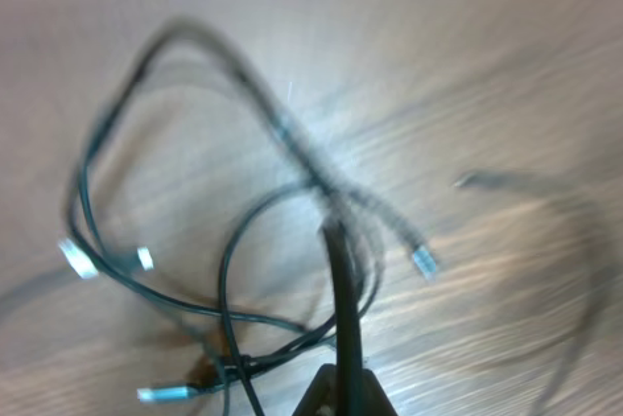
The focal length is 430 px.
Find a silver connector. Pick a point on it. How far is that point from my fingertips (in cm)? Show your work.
Where the fingertips would meet: pixel (348, 387), depth ≈ 9.5 cm
Silver connector: pixel (176, 392), depth ≈ 29.0 cm
Forward = object depth − fingertip depth = 29.0 − 9.5 = 19.5 cm
Right of the fingertips ≈ -11.9 cm
Down from the fingertips ≈ 7.3 cm
Straight-line distance = √(forward² + right² + down²) = √(19.5² + (-11.9)² + 7.3²) = 24.0 cm
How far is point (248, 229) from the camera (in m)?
0.30
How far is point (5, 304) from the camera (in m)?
0.27
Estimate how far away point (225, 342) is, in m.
0.29
